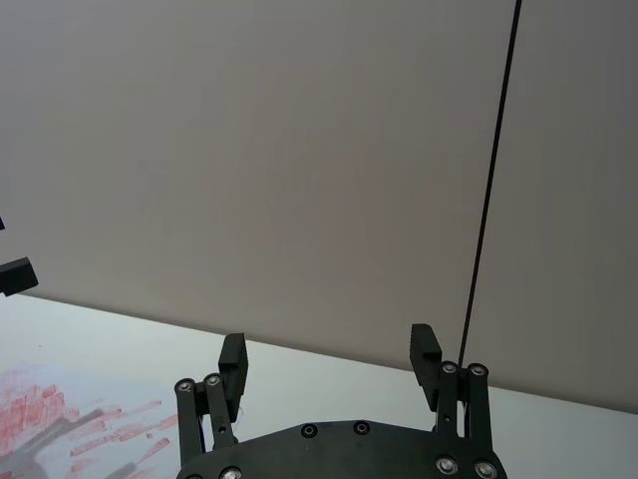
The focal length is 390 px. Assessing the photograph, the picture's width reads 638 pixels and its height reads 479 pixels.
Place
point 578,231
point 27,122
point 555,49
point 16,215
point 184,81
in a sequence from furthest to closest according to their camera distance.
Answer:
1. point 16,215
2. point 27,122
3. point 184,81
4. point 578,231
5. point 555,49

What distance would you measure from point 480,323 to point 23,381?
0.510 metres

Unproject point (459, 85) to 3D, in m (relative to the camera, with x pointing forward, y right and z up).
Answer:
(0.330, 0.120, 0.131)

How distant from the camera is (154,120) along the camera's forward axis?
430 mm

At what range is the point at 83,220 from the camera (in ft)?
1.713

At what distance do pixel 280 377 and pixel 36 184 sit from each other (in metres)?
0.413

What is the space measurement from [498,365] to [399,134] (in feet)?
0.905

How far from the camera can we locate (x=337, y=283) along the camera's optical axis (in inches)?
17.64

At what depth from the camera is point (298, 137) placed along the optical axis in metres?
0.390

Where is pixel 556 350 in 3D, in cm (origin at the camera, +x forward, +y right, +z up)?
(40.2, 24.7, -11.4)

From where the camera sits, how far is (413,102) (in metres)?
0.346

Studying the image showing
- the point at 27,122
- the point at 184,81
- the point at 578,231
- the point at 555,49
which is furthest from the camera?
the point at 27,122

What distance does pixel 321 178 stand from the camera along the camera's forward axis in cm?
40.1

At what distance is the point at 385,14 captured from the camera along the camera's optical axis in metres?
0.325

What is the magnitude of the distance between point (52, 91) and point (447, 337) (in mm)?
534

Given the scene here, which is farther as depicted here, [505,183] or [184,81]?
[184,81]

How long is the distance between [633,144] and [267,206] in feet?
1.089

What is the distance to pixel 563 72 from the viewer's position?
304 millimetres

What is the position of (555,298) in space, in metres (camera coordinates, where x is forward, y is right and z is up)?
(0.380, 0.233, -0.057)

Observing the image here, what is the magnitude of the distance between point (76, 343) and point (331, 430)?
1.678 feet

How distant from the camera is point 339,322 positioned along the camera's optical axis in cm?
47.0

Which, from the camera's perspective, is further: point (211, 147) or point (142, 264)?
point (142, 264)

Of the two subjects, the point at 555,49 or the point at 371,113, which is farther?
the point at 371,113
